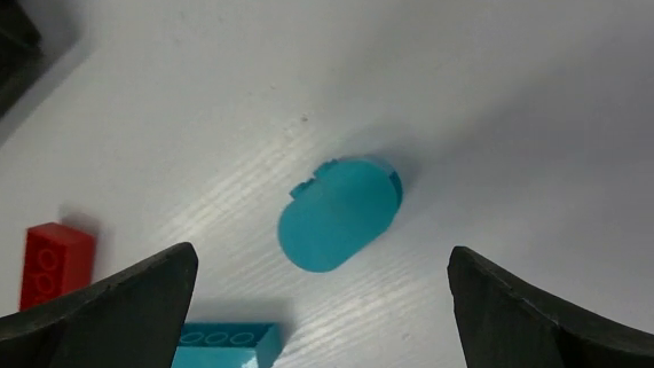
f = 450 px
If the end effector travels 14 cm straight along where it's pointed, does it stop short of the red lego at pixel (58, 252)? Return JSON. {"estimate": false}
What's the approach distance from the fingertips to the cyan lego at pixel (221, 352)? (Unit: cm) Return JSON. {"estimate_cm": 1.1}
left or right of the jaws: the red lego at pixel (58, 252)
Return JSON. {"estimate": "left"}
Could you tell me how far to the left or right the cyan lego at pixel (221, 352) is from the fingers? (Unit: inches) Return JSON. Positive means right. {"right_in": -2.2}
